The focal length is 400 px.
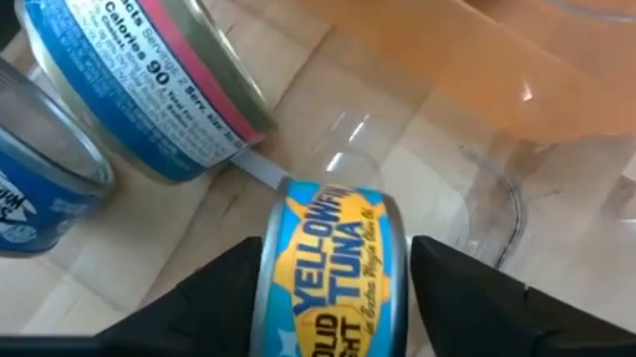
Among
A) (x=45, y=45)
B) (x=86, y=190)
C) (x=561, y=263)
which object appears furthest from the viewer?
(x=561, y=263)

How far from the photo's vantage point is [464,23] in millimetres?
188

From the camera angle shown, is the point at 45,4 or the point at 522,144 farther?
the point at 522,144

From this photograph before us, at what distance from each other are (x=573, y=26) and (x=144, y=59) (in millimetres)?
188

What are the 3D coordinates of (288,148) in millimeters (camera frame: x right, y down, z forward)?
(-14, -13, 182)

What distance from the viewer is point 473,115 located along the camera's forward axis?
0.599ft

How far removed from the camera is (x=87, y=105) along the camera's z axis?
107 mm

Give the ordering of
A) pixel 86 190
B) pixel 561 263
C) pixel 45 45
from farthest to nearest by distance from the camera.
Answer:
pixel 561 263 > pixel 86 190 > pixel 45 45

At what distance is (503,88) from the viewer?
0.601ft

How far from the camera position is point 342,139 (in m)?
0.182

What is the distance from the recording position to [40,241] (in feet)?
0.422

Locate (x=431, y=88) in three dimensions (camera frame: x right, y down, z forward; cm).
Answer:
(5.1, -4.1, 18.4)

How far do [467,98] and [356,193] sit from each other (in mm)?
100

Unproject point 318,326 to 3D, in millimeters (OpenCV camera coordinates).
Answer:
(0, 31, 85)

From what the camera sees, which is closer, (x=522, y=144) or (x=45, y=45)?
(x=45, y=45)

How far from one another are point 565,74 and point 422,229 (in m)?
0.097

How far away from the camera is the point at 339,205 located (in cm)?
10.5

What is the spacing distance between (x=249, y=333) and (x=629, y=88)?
0.646ft

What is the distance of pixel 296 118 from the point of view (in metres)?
0.184

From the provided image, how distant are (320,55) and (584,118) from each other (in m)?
0.121

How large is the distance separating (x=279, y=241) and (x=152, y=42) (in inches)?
2.41

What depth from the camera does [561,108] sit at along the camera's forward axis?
0.183 meters

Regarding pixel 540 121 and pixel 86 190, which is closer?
pixel 86 190
